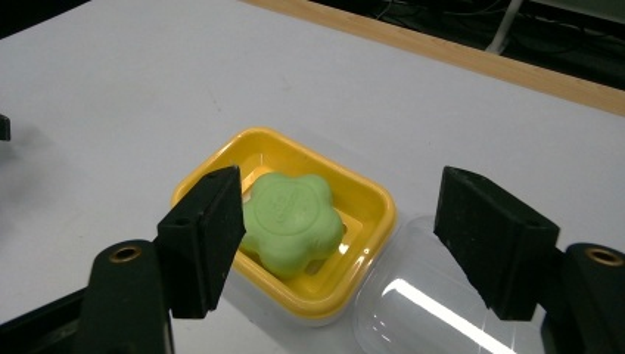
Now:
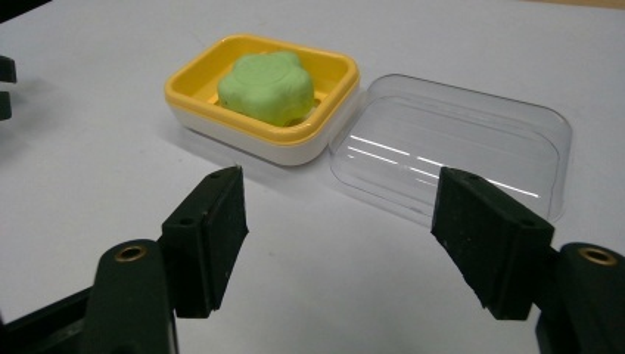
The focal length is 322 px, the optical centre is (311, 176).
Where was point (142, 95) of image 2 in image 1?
[146, 172]
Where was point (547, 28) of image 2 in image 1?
[604, 151]
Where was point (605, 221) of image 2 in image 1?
out of view
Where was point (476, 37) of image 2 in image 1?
[524, 151]
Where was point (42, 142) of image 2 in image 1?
[30, 225]
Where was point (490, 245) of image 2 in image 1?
on the gripper
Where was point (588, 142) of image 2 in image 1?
out of view
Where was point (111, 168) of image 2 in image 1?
hidden
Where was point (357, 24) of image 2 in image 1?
[392, 107]
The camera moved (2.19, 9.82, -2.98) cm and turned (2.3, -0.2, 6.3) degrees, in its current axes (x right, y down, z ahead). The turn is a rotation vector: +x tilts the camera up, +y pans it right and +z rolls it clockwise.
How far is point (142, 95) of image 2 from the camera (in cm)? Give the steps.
In image 1: (146, 172)
Lens distortion: small
Corrected for the turn = (146, 172) rotated by (-2.3, 0.2, -6.3) degrees = (148, 203)
Shift in y = 203 − 95 = 108 px
Pixels from centre = 203 − 176 = 27 px
Depth = (focal length × move down − pixels from centre × move ahead) ÷ shift = (322 × 9.82 − 27 × (-2.98)) ÷ 108 = (3162.04 − (-80.46)) ÷ 108 = 3242.5 ÷ 108 = 30.0 cm
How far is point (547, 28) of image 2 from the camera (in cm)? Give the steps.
In image 1: (604, 151)
Lens distortion: small
Corrected for the turn = (604, 151) rotated by (-2.3, 0.2, -6.3) degrees = (601, 132)
Shift in y = 132 − 28 = 104 px
Pixels from centre = 132 − 176 = -44 px
Depth = (focal length × move down − pixels from centre × move ahead) ÷ shift = (322 × 9.82 − (-44) × (-2.98)) ÷ 104 = (3162.04 − 131.12) ÷ 104 = 3030.92 ÷ 104 = 29.1 cm
